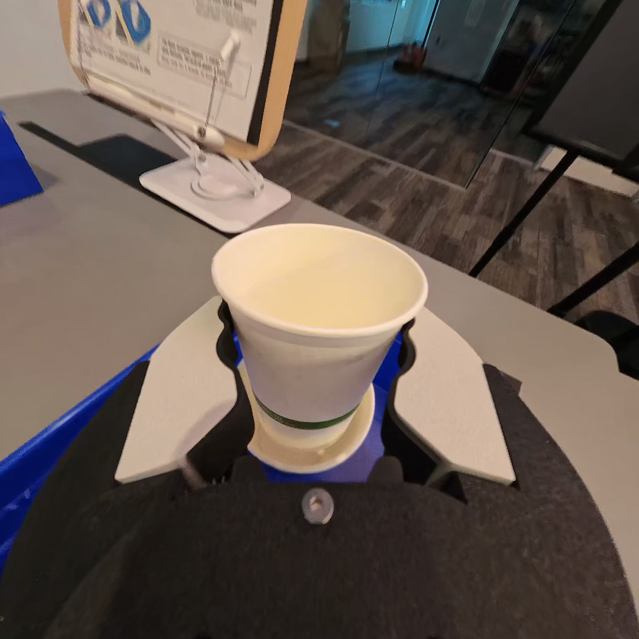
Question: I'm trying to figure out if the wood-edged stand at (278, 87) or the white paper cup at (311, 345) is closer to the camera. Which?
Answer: white paper cup

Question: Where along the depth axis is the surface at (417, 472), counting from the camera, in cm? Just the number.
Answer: 6.8

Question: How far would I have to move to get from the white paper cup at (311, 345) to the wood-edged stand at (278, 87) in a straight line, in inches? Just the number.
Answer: 11.7

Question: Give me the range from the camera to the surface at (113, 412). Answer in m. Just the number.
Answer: 0.069

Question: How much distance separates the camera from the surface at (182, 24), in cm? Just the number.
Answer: 27.6

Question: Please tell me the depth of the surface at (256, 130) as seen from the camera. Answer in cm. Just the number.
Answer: 28.4

